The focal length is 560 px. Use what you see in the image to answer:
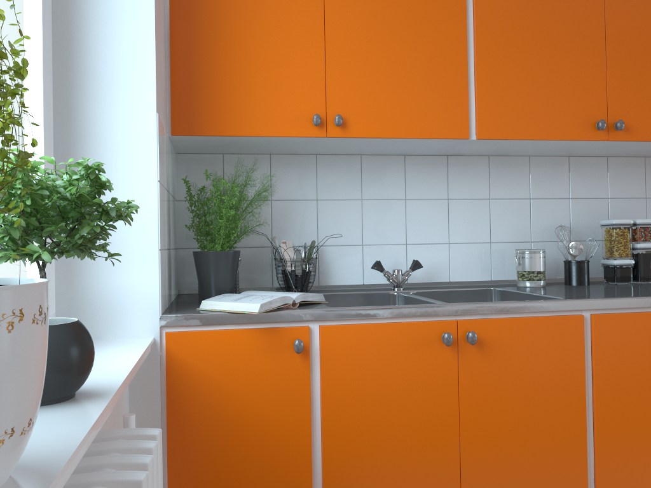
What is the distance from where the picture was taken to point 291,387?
158cm

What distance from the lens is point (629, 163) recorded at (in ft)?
8.23

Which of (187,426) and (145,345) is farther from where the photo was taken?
(187,426)

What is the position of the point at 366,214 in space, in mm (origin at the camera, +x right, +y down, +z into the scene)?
(238, -96, 2312)

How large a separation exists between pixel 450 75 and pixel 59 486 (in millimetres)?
1789

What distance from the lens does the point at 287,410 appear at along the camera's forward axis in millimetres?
1575

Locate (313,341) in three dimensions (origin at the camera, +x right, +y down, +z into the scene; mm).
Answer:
(15, 296, 1603)

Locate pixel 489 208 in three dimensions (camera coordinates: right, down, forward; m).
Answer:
(0.77, -0.12, 2.40)

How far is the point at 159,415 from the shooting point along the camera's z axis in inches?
59.9

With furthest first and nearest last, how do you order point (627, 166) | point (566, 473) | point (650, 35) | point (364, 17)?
1. point (627, 166)
2. point (650, 35)
3. point (364, 17)
4. point (566, 473)

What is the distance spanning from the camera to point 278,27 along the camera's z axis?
1902mm

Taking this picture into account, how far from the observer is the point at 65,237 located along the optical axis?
91 centimetres

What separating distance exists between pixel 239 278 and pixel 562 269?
4.57 feet

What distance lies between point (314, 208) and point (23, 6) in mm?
1291

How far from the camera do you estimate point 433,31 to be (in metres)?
1.99

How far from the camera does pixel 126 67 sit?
152 cm

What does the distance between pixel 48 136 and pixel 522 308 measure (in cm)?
139

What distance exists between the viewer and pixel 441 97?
78.4 inches

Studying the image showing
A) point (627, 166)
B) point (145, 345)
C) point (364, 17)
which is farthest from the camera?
point (627, 166)

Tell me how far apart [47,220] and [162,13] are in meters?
1.13

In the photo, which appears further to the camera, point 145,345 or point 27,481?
point 145,345

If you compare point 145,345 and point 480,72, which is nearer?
point 145,345

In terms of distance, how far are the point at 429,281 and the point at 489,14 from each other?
105cm
